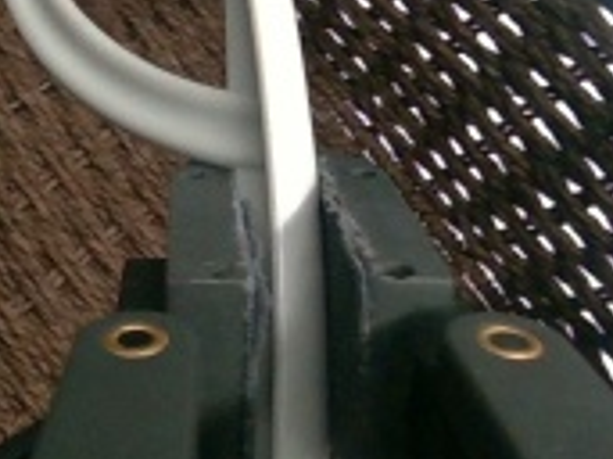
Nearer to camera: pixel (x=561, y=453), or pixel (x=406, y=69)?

pixel (x=561, y=453)

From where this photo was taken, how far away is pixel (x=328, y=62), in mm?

285 millimeters

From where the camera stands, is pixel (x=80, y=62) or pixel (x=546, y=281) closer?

pixel (x=80, y=62)

